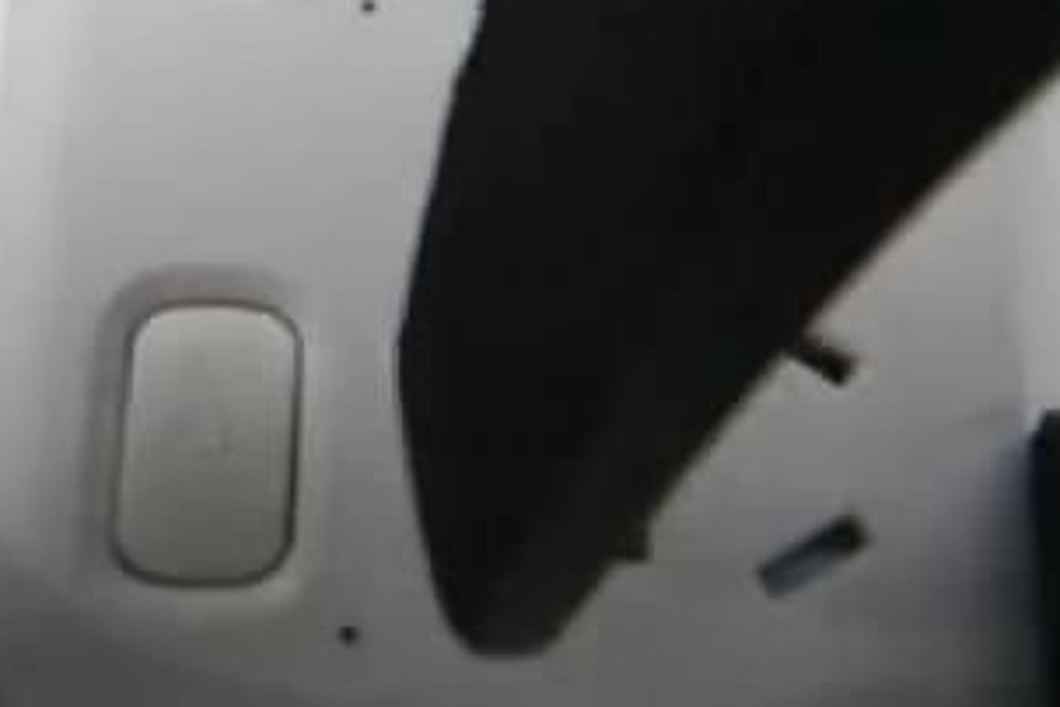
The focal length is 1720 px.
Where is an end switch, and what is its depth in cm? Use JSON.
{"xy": [208, 439], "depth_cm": 10.6}
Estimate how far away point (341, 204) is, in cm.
11.0
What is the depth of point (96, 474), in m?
0.10
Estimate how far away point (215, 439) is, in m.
0.11
